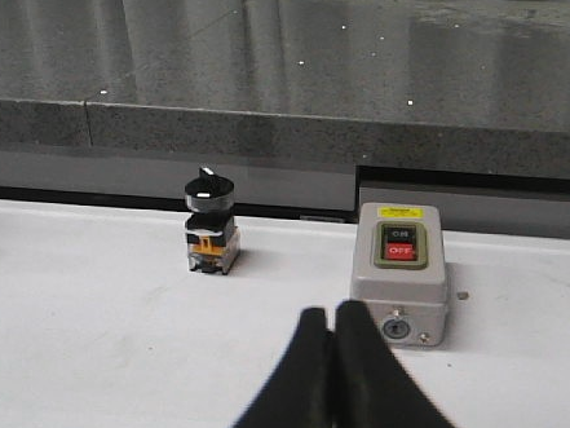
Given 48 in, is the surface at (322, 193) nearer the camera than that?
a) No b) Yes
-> b)
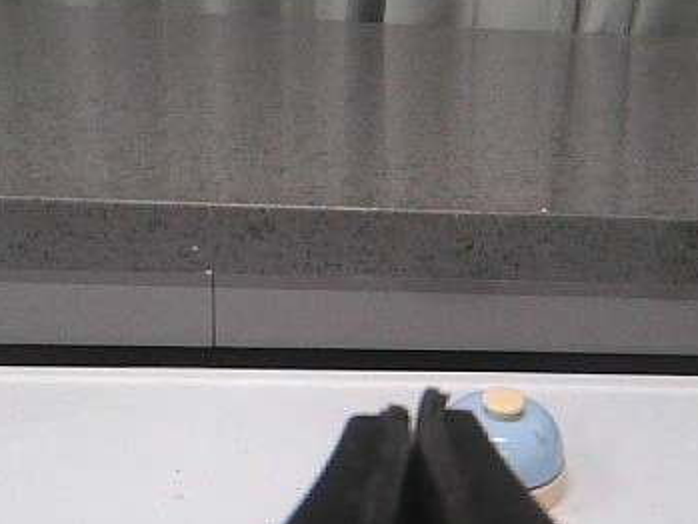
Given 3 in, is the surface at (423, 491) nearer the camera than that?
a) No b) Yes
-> a)
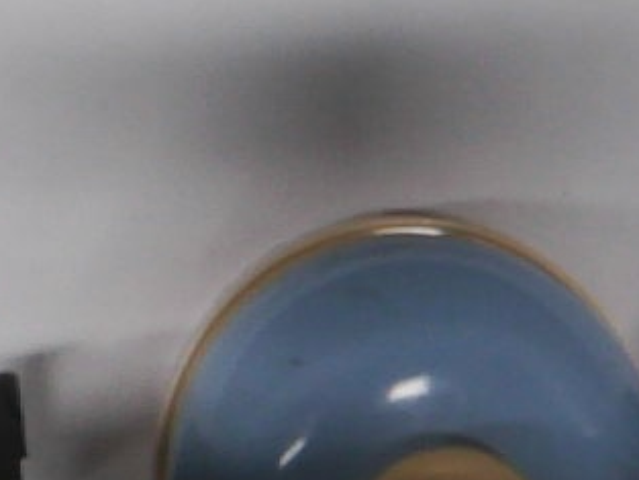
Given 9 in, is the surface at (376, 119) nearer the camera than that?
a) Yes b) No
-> a)
